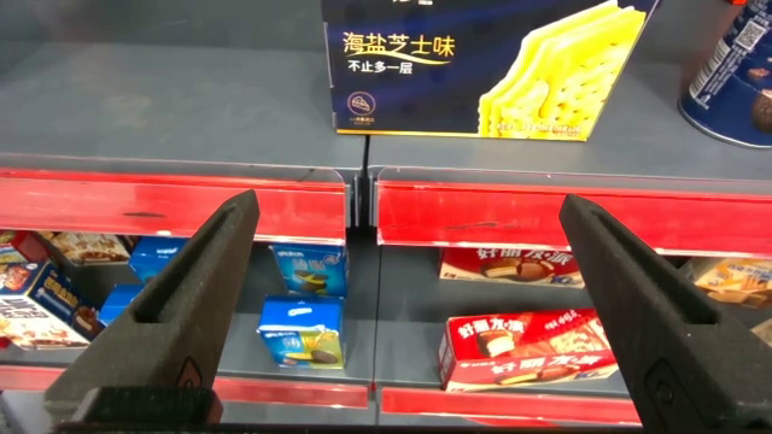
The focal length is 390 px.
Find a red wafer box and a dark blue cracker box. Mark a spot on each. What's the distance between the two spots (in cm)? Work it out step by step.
Red wafer box: pixel (510, 350), depth ~ 47.0 cm
Dark blue cracker box: pixel (302, 320), depth ~ 46.5 cm
Gap across the image ~ 25.2 cm
Depth gap = 47.0 - 46.5 = 0.5 cm
Total distance = sqrt(gap across the image**2 + depth gap**2) = sqrt(25.2**2 + 0.5**2) = 25.2 cm
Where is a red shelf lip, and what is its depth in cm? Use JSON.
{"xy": [30, 379], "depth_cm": 54.2}
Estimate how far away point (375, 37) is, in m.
0.205
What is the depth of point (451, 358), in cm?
48.5
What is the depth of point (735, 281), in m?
0.575
